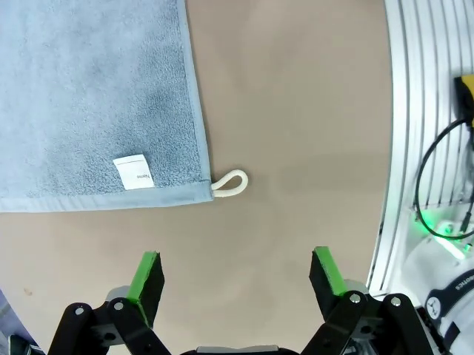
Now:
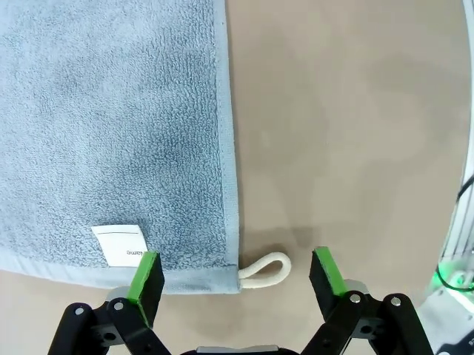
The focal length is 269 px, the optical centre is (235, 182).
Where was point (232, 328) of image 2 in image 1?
[213, 236]
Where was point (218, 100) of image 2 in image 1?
[185, 71]
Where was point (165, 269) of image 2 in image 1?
[162, 186]
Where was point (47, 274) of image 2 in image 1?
[80, 205]
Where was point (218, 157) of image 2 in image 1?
[189, 106]
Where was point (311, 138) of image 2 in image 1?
[246, 87]
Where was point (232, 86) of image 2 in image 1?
[193, 61]
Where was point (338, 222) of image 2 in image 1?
[276, 144]
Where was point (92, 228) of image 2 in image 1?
[114, 161]
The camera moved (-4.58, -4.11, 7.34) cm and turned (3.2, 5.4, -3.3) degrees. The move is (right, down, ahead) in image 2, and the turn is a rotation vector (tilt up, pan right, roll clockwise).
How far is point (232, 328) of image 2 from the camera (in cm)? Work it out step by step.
Match in image 1: (213, 236)
Lens distortion: too large to triangulate
Depth ≈ 17.2 cm
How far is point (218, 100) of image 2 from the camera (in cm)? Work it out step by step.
Match in image 1: (185, 71)
Lens distortion: too large to triangulate
Depth ≈ 12.8 cm
